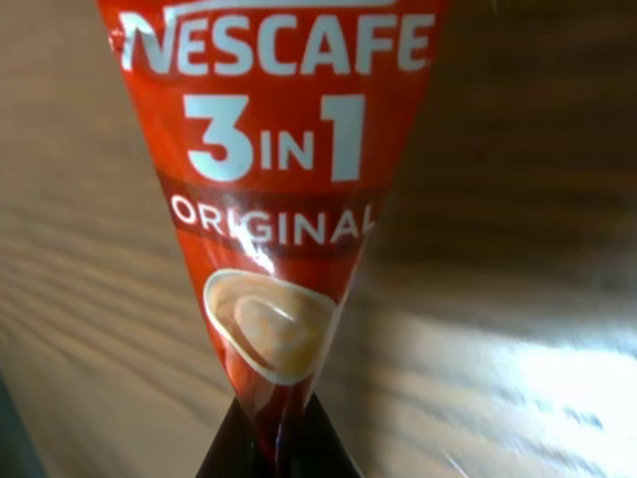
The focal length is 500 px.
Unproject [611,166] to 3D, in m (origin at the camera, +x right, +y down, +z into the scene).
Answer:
(0.039, -0.010, 0.072)

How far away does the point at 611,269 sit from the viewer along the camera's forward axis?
77 millimetres

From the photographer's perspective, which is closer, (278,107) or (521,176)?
(278,107)

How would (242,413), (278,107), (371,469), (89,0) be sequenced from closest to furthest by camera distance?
(278,107), (242,413), (89,0), (371,469)

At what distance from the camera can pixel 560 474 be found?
9.9 cm

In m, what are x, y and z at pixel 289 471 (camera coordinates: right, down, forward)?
(-0.004, 0.033, 0.071)

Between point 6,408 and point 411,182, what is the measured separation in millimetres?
365

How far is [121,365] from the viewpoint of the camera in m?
0.191

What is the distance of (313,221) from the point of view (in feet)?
0.195

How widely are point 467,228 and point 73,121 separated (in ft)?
0.357

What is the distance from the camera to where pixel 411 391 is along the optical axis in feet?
0.364

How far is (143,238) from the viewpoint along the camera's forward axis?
0.141 m

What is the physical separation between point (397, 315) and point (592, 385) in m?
0.034

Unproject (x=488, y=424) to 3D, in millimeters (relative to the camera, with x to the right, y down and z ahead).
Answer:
(33, 37, 103)

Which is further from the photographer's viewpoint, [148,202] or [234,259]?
[148,202]

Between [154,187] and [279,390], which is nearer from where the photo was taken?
[279,390]

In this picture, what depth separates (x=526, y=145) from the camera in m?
0.076

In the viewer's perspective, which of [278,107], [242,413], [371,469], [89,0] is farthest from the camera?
[371,469]

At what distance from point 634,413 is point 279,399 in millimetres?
59

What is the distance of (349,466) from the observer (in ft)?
0.214

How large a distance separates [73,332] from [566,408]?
7.29 inches

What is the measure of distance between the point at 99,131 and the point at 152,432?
13.4 centimetres

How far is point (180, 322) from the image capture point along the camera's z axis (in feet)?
0.497
